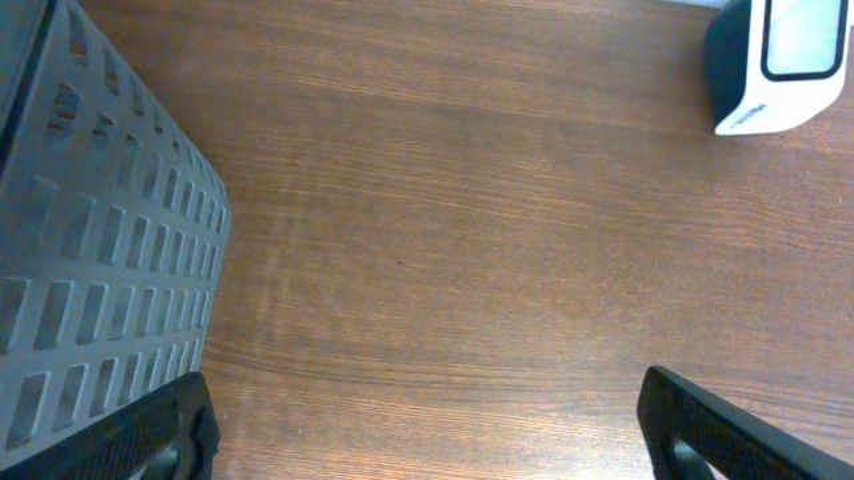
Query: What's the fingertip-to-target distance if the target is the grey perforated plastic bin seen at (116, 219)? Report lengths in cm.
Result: Close to 19.9 cm.
